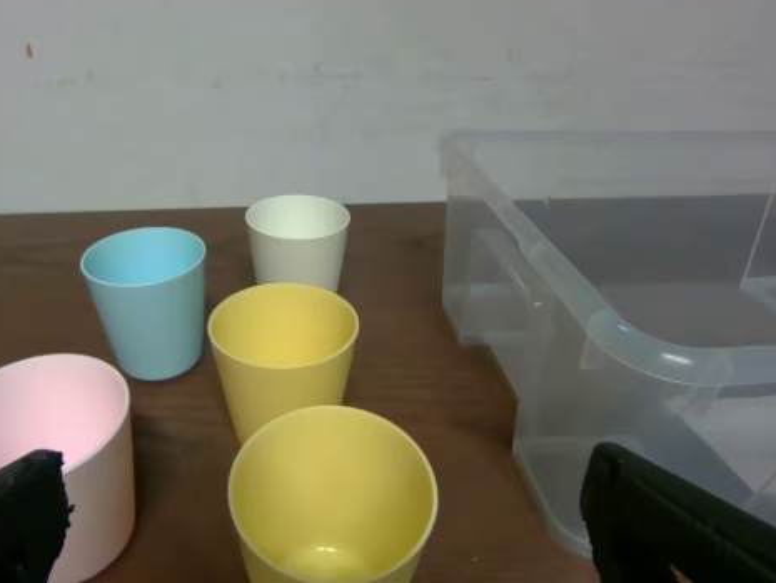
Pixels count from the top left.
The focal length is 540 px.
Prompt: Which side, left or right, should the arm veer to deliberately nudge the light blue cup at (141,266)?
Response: left

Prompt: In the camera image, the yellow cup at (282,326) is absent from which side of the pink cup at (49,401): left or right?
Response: left

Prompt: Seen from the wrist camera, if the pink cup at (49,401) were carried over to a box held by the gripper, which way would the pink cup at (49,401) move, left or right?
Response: right

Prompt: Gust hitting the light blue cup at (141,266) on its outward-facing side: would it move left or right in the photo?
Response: right

